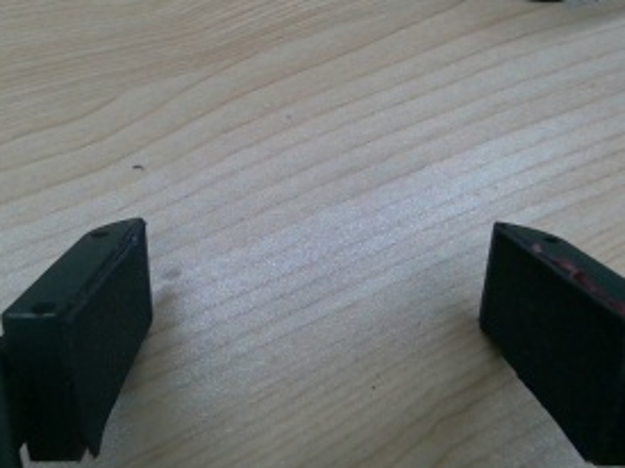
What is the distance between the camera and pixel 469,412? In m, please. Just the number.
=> 0.105
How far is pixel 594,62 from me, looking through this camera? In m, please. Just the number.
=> 0.155
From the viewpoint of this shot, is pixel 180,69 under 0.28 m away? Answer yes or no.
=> yes
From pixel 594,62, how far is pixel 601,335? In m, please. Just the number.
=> 0.120
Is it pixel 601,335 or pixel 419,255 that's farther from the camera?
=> pixel 419,255
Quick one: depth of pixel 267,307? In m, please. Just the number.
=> 0.110
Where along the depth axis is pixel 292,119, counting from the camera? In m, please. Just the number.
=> 0.135
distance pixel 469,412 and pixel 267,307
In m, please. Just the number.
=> 0.047
